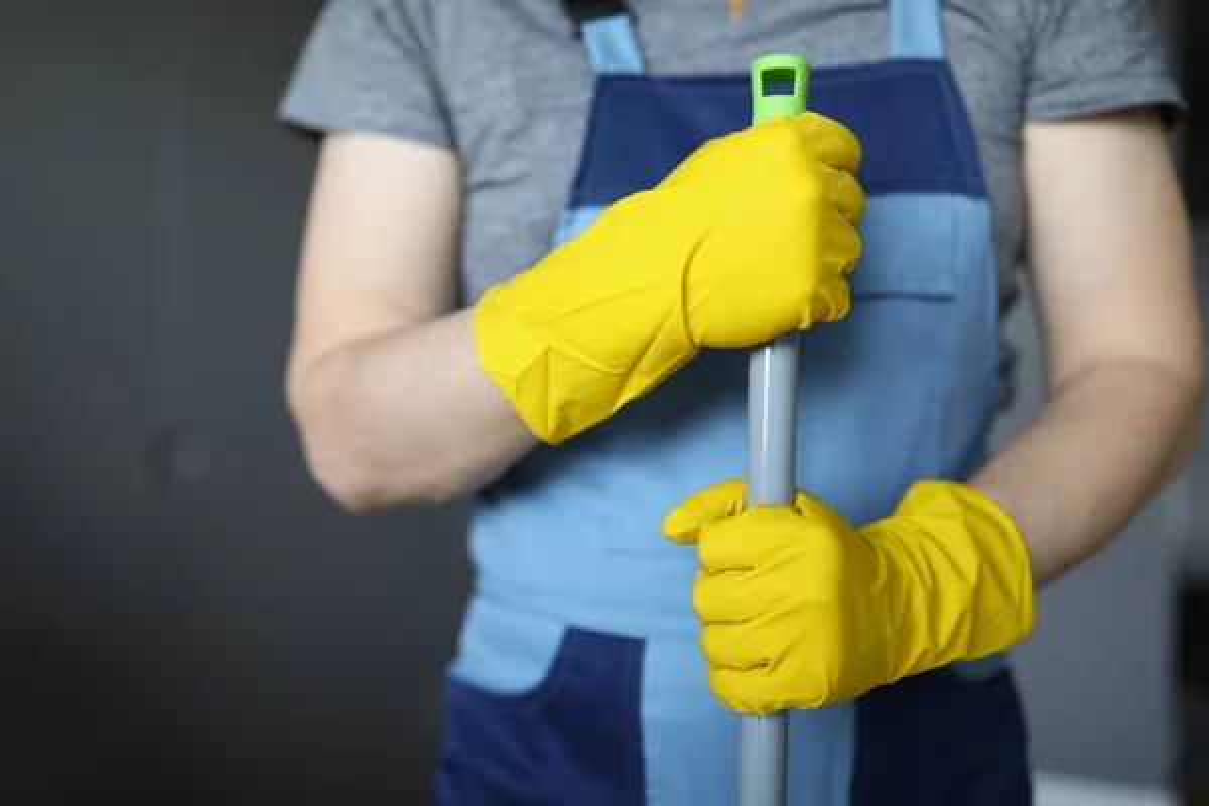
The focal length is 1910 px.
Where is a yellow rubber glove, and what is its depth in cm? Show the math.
Location: (680, 275)
Edge pixels: (498, 383), (857, 166)
Size in pixels = sqrt((857 - 498)**2 + (383 - 166)**2) = 419 px
Actual size ~ 22.5 cm
Distance from the camera = focal length * actual size / size in pixels = 1910 * 22.5 / 419 = 102.6 cm
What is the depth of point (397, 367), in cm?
109.6
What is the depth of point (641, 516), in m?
1.13
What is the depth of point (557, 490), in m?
1.16
